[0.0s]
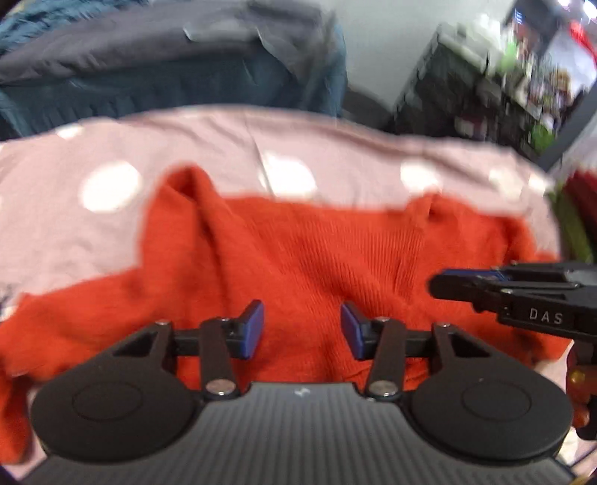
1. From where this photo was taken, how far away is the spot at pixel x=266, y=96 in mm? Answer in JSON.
{"result_mm": 635}
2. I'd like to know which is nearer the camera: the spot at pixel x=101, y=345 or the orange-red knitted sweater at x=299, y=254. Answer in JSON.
{"result": "spot at pixel x=101, y=345"}
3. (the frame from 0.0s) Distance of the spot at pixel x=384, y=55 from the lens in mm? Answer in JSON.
{"result_mm": 1065}
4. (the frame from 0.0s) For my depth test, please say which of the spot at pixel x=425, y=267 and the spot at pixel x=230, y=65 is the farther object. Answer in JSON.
{"result": "spot at pixel x=230, y=65"}
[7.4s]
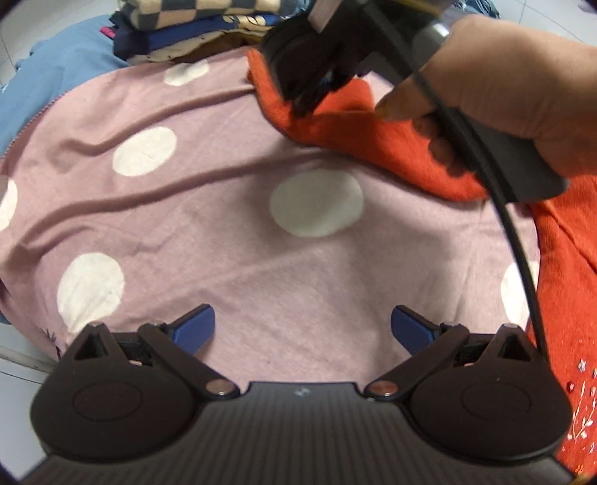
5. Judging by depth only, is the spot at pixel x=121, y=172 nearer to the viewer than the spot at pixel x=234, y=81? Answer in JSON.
{"result": true}
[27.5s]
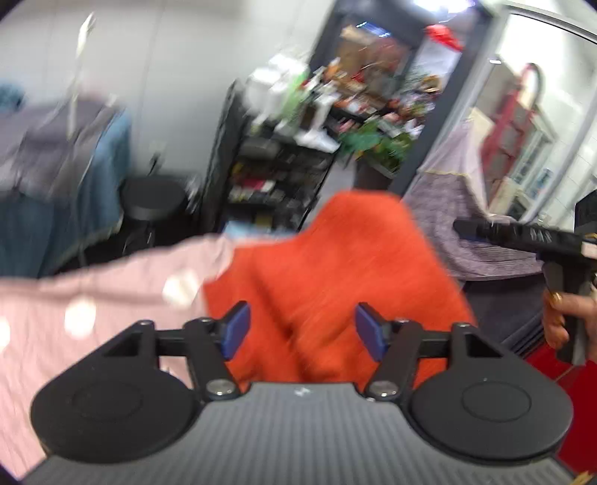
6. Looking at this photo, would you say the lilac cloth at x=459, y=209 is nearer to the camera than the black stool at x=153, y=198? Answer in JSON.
{"result": false}
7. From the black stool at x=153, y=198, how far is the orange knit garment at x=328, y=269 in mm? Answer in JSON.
{"result_mm": 943}
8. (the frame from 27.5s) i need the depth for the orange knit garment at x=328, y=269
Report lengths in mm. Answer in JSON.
{"result_mm": 253}
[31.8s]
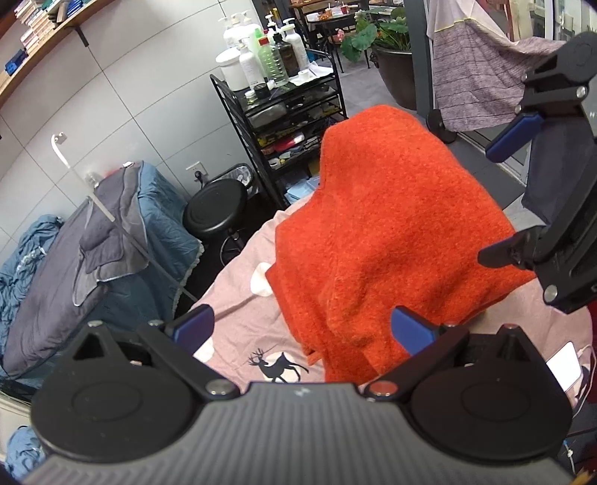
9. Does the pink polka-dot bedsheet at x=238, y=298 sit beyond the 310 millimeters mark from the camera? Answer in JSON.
{"result": true}
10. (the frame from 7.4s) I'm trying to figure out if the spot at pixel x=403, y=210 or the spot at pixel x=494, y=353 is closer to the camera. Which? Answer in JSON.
{"result": "spot at pixel x=494, y=353"}
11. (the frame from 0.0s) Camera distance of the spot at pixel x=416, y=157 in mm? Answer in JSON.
{"result_mm": 365}
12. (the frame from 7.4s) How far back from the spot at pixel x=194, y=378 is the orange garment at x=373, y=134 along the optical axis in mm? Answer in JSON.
{"result_mm": 160}
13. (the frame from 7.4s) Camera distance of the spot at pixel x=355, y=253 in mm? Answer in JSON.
{"result_mm": 190}
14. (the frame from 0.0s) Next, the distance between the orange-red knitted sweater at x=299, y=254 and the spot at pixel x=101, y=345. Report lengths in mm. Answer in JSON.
{"result_mm": 157}
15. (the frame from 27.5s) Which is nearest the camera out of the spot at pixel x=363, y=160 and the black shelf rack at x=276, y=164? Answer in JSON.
{"result": "black shelf rack at x=276, y=164"}
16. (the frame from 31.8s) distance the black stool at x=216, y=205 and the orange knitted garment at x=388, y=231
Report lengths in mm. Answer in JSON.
{"result_mm": 1021}
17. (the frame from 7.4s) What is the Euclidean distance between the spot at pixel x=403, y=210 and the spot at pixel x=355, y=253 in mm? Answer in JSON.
{"result_mm": 59}
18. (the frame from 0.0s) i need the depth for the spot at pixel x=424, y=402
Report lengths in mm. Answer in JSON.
{"result_mm": 51}
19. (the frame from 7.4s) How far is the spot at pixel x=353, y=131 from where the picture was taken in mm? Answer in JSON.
{"result_mm": 227}
